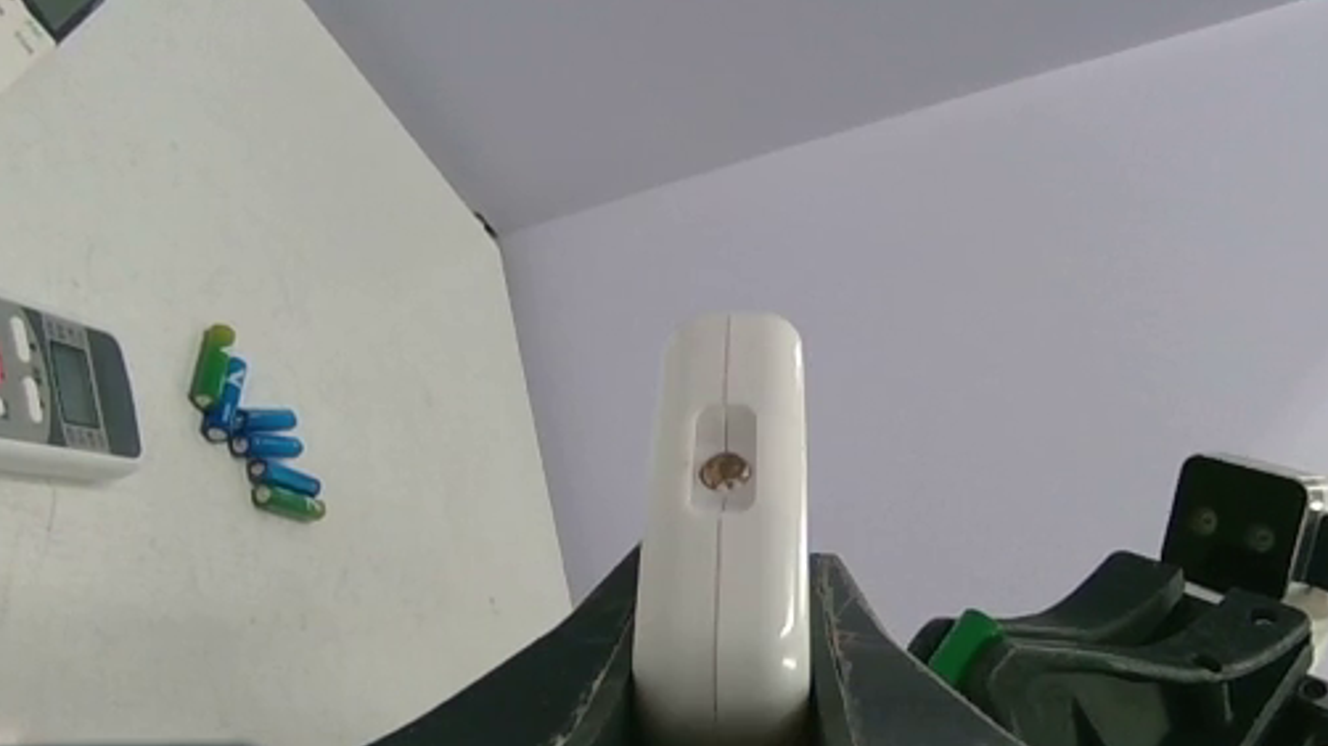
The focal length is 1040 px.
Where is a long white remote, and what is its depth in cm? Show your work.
Position in the image: (30, 384)
Endpoints: (37, 310), (37, 474)
Size in pixels = 474 - 310 = 164 px
Actual size ≈ 5.1 cm
Distance from the camera = focal length · actual size / size in pixels = 1040 · 5.1 / 164 = 32.3 cm
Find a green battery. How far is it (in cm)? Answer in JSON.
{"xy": [212, 350], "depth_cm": 42.9}
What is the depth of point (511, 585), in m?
0.738
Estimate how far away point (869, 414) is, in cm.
92.2
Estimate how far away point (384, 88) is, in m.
0.797
